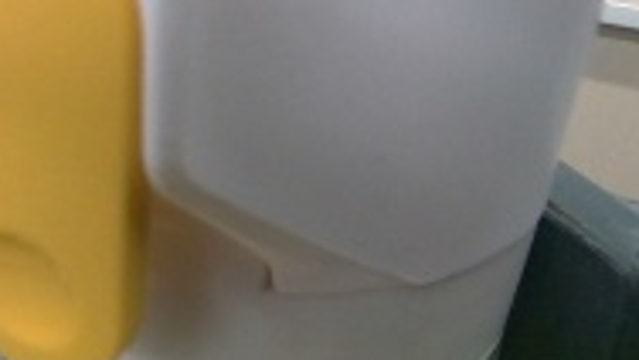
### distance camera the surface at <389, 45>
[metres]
Roughly 0.056 m from the viewpoint.

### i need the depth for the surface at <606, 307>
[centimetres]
About 8.4 cm from the camera.

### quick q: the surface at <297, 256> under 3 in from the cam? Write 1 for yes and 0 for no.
1

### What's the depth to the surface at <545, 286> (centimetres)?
9.1 cm.

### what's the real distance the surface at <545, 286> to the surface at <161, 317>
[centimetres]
Around 4.7 cm, point to point.

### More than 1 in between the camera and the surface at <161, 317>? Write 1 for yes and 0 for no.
1

